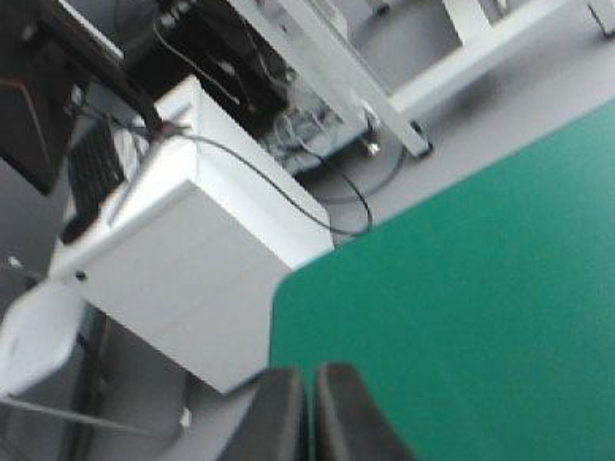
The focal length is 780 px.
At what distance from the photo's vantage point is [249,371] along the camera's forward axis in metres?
1.96

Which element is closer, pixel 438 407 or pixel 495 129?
pixel 438 407

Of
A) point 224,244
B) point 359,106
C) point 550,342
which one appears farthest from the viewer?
point 359,106

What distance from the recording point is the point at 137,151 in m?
1.73

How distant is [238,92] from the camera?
2.42m

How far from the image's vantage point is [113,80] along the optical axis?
1.66 metres

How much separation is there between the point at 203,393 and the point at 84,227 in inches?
26.85

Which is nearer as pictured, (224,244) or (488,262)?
(488,262)

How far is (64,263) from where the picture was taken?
167.0 centimetres

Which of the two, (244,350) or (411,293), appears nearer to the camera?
(411,293)

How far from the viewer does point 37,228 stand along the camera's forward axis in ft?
9.27

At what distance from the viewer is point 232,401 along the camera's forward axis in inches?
81.48

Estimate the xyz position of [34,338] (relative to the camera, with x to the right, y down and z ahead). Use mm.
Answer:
(-687, 271, 1974)

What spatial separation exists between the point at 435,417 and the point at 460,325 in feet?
0.24

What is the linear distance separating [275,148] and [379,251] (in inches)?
63.06

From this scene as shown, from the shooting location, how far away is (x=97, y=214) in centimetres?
170.8

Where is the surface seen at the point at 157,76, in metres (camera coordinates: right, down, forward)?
(-0.458, -0.471, 2.388)

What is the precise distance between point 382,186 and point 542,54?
19.67 inches

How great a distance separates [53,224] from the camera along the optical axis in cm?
290.7

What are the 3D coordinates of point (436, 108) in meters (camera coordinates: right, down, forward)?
(0.339, -0.321, 2.059)

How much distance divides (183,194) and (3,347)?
81.8 centimetres

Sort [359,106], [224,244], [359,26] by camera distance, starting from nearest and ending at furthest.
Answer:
[224,244] → [359,106] → [359,26]

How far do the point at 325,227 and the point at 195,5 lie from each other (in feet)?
2.57
